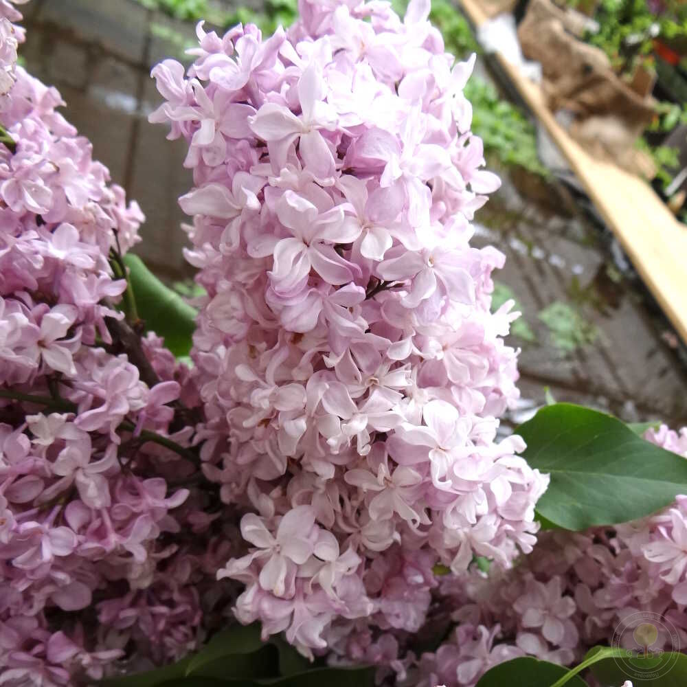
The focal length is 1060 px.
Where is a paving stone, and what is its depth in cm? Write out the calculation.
Pixel: (160, 195)
Endpoints: (150, 82), (167, 275)
Apparent size = √((167 - 150)² + (275 - 82)²) = 194 px
Actual size ≈ 20.0 cm
Distance = focal length × actual size / apparent size = 1060 × 20.0 / 194 = 109.3 cm
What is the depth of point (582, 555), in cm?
53.0
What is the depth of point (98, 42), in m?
1.33
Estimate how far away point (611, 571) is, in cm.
52.2
